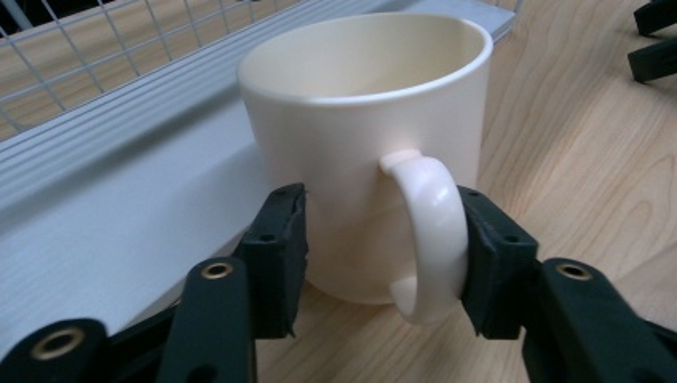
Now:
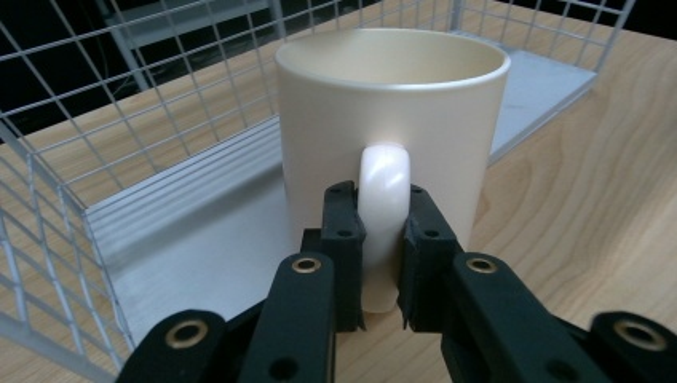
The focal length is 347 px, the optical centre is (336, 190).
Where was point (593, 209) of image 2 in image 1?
[510, 149]
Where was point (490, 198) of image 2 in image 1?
hidden
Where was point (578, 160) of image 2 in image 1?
[498, 101]
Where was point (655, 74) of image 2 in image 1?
[568, 16]
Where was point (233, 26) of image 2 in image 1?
out of view
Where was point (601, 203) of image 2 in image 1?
[518, 142]
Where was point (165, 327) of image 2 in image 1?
on the gripper
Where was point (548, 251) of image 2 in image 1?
hidden
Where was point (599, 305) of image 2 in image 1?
hidden
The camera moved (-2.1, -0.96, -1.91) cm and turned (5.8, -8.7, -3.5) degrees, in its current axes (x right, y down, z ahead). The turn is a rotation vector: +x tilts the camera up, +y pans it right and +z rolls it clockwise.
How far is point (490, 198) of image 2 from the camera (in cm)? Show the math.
Same point in image 1: hidden, so can't triangulate
Depth by eye: about 23.0 cm
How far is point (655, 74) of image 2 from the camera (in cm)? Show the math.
Same point in image 1: (568, 16)
Lens distortion: small
With the camera's turn undone = (568, 16) rotated by (-5.8, 8.7, 3.5) degrees = (651, 56)
Parallax in y = 56 - 74 = -18 px
Pixels from centre = 56 - 190 = -134 px
Depth = (focal length * move down - pixels from centre * move ahead) / parallax = (347 * (-0.96) - (-134) * (-1.91)) / (-18) = (-333.12 - 255.94) / (-18) = -589.06 / (-18) = 32.7 cm
